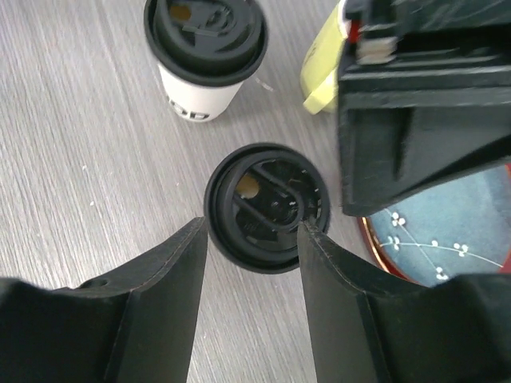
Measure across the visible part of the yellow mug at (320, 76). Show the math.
Physical size ≈ 8.4 cm
Edge pixels: (315, 113), (329, 16)
Size in the image = √((329 - 315)² + (113 - 16)²) = 98 px
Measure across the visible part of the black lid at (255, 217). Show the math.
Physical size ≈ 8.2 cm
Edge pixels: (226, 256), (303, 157)
Size in the image = √((303 - 226)² + (256 - 157)²) = 125 px
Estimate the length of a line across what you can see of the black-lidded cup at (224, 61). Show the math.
Physical size ≈ 7.2 cm
Edge pixels: (158, 61), (261, 61)
Size in the image = 261 - 158 = 103 px
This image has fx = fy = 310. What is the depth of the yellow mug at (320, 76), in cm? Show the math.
Depth = focal length × physical size / size in the image = 310 × 8.4 / 98 = 26.6 cm
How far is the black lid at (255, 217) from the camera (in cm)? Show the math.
Depth = focal length × physical size / size in the image = 310 × 8.2 / 125 = 20.3 cm
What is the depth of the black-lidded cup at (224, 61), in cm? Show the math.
Depth = focal length × physical size / size in the image = 310 × 7.2 / 103 = 21.7 cm
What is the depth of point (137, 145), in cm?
30.2
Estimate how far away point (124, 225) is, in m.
0.287
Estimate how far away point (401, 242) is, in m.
0.334
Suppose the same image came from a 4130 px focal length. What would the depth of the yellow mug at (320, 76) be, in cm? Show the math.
Depth = focal length × physical size / size in the image = 4130 × 8.4 / 98 = 354.0 cm
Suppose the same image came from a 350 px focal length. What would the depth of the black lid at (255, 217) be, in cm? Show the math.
Depth = focal length × physical size / size in the image = 350 × 8.2 / 125 = 23.0 cm
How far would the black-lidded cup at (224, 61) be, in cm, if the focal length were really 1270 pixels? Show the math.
Depth = focal length × physical size / size in the image = 1270 × 7.2 / 103 = 88.8 cm
